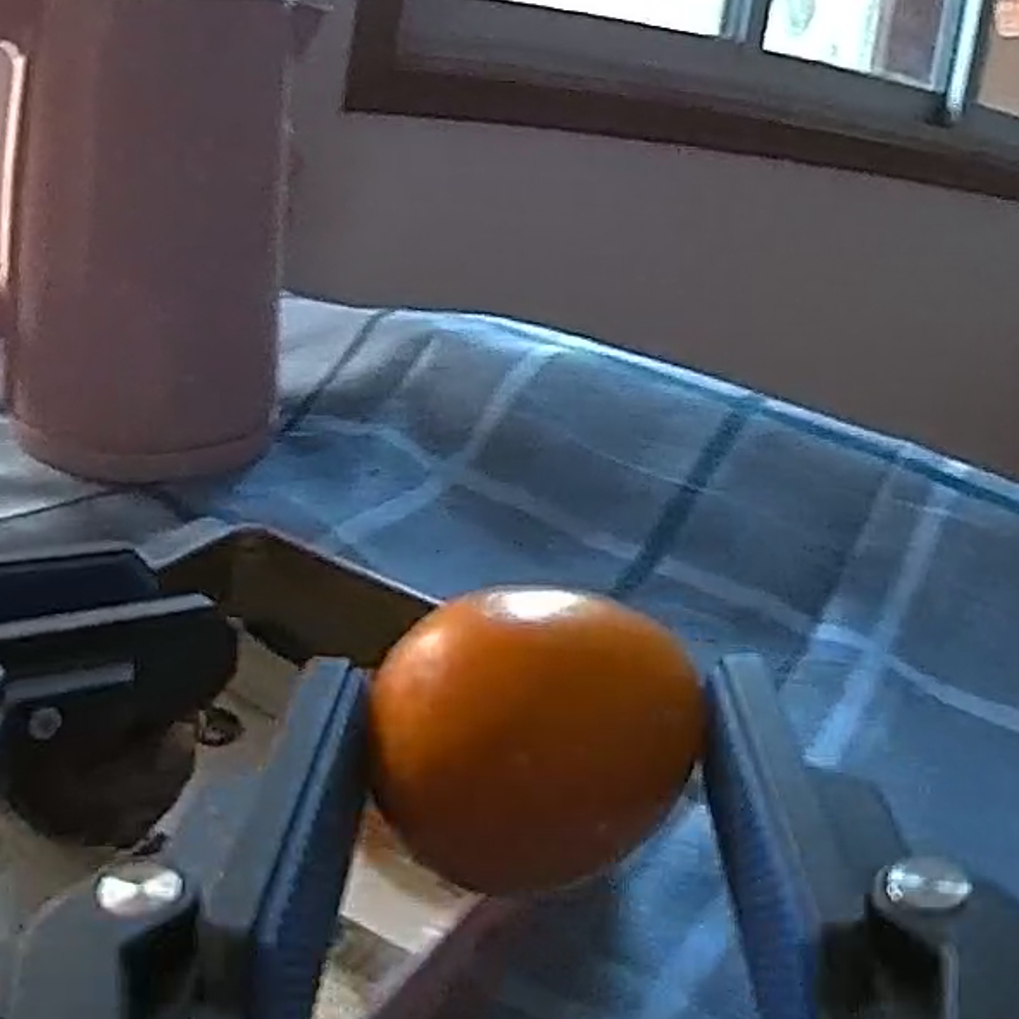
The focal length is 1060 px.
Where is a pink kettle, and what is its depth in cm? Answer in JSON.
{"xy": [133, 300], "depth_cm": 43.7}
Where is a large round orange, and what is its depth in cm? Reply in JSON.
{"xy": [537, 728], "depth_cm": 10.3}
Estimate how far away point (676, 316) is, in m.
1.573
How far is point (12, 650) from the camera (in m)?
0.128
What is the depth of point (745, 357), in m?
1.675
